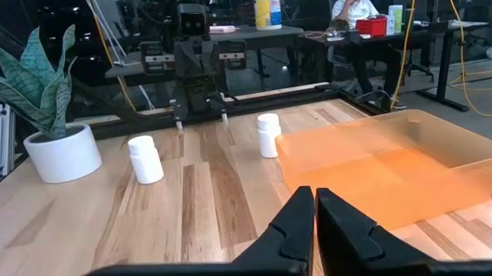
What's the distance to the bottle at <146, 163> from the camera position (cm)? A rough figure will do.
That's 48 centimetres.
What's the span of the bottle at <146, 163> along its longest direction (cm)? A rough figure will do.
Roughly 7 centimetres.
